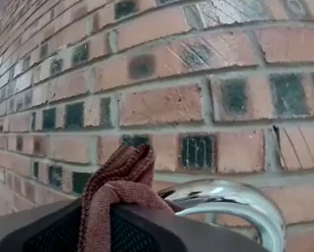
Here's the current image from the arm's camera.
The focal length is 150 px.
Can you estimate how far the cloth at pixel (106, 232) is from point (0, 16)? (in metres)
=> 1.248 metres
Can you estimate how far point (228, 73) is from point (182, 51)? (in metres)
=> 0.064 metres
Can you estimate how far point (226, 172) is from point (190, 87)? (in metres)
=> 0.108 metres
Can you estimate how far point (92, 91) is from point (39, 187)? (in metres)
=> 0.256 metres
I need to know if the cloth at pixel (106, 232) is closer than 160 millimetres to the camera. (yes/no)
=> Yes
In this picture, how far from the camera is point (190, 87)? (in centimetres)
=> 19.3 centimetres
